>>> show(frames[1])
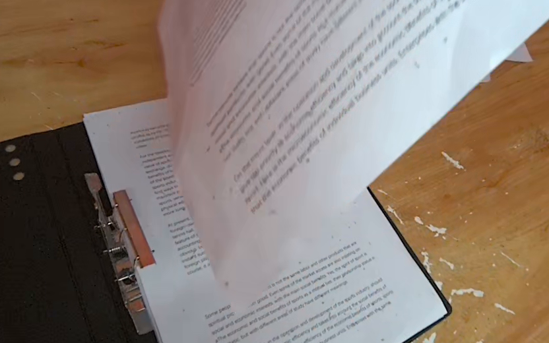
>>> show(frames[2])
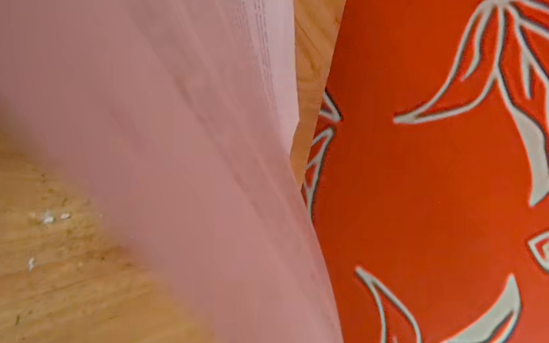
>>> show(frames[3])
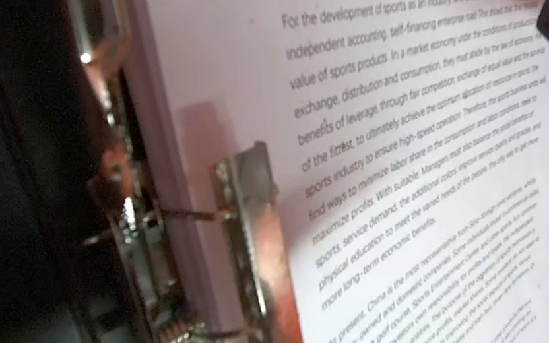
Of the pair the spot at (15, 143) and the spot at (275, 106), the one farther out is the spot at (275, 106).
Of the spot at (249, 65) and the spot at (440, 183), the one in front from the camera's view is the spot at (249, 65).
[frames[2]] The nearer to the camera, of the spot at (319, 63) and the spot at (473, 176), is the spot at (319, 63).
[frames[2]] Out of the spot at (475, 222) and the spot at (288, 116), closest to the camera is the spot at (288, 116).
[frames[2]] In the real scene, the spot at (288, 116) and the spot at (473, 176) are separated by 9.2 inches, point to point.
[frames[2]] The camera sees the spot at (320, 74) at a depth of 15.4 inches.
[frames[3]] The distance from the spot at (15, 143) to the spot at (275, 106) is 2.0 inches.
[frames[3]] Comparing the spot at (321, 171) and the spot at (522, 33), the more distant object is the spot at (522, 33).
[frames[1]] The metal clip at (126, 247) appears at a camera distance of 14.7 inches.
